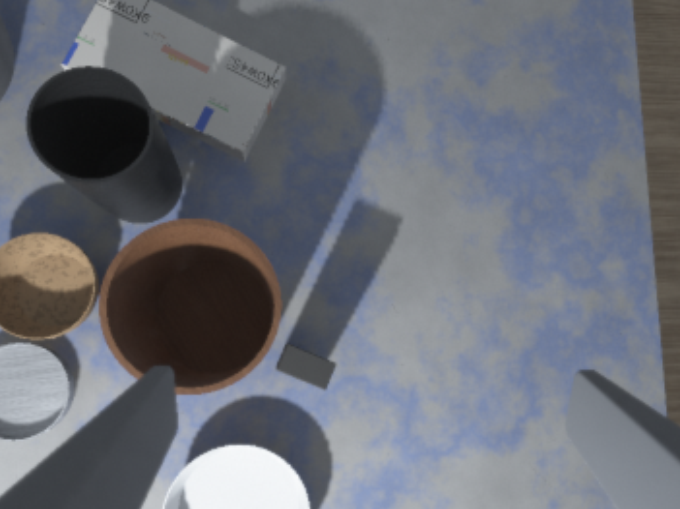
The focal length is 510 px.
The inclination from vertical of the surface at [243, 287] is 89°.
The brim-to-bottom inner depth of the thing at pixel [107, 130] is 10.7 cm.
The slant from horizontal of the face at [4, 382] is 0°.
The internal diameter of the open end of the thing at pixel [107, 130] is 6.8 cm.
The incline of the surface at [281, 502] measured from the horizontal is 0°.
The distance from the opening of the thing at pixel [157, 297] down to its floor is 11.1 cm.
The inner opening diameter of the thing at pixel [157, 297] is 9.6 cm.
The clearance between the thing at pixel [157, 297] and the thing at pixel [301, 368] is 0.9 cm.
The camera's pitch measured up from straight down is 12°.
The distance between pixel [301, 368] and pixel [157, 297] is 14.1 cm.
